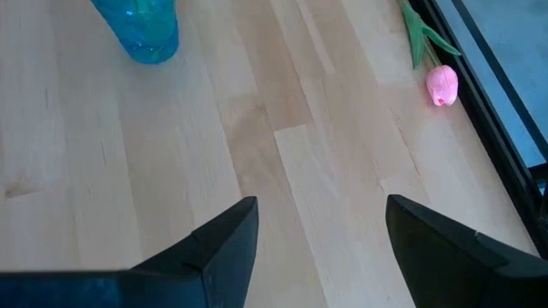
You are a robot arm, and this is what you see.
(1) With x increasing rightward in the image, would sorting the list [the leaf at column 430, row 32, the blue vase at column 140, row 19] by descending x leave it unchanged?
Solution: yes
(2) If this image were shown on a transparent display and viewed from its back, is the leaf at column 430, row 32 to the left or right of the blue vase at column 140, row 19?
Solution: left
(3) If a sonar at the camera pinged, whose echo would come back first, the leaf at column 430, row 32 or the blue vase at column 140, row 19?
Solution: the blue vase
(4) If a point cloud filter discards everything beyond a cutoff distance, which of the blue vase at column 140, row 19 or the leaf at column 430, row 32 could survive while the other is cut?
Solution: the blue vase
